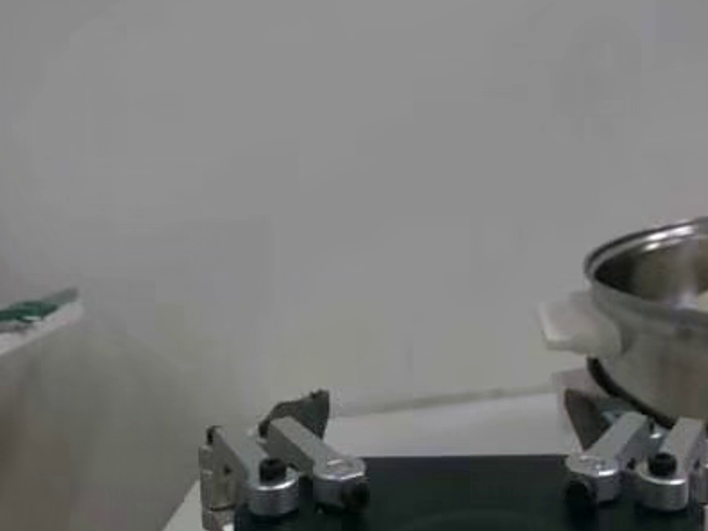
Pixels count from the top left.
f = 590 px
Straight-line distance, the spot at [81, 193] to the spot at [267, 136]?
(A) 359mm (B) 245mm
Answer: B
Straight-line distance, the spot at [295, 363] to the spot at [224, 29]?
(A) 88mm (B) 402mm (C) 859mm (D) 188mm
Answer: B
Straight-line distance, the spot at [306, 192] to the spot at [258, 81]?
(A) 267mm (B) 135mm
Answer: B
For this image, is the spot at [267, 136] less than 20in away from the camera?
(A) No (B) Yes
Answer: A
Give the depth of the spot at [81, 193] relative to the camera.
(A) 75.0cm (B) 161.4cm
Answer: A
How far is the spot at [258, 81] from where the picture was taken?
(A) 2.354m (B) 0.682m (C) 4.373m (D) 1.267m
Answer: B
